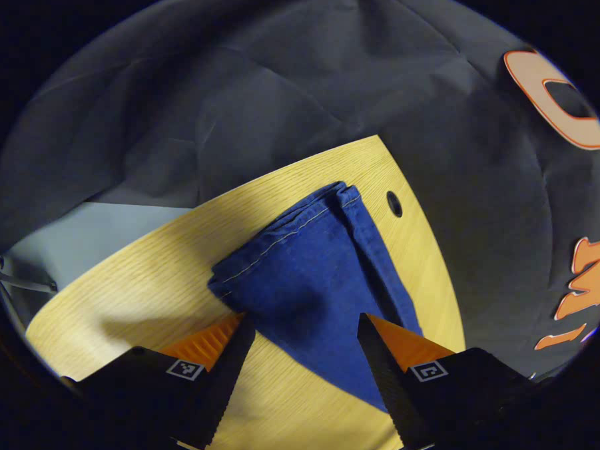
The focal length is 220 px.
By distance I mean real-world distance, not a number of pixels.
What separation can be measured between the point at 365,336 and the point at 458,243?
0.35 m

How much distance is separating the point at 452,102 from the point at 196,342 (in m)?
0.41

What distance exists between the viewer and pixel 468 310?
0.37m

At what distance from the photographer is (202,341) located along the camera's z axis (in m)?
0.09

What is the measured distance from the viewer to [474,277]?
32.9 centimetres

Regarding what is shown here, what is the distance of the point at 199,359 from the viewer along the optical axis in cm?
7.0

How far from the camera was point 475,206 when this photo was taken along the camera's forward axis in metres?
0.27

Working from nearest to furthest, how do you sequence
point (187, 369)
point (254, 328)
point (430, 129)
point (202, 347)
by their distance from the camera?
point (187, 369)
point (202, 347)
point (254, 328)
point (430, 129)

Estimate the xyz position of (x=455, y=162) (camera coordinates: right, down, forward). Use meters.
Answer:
(0.252, -0.116, 0.265)

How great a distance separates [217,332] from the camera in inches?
3.93

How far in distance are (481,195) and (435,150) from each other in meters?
0.12

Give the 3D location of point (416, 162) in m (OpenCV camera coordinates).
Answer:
(0.207, -0.128, 0.325)

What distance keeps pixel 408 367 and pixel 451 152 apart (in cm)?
34.6

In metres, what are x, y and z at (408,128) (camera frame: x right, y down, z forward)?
(0.184, -0.189, 0.295)

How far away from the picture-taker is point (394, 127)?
0.31 m

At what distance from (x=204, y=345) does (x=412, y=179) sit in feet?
1.34

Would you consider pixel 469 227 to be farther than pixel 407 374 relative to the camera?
Yes

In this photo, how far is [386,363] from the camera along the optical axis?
0.07 m

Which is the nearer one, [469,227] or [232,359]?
[232,359]

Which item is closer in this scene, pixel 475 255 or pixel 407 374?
pixel 407 374

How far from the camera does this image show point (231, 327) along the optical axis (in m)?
0.11

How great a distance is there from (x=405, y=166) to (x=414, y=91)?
0.16m

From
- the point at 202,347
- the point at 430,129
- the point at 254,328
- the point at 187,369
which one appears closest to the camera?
the point at 187,369
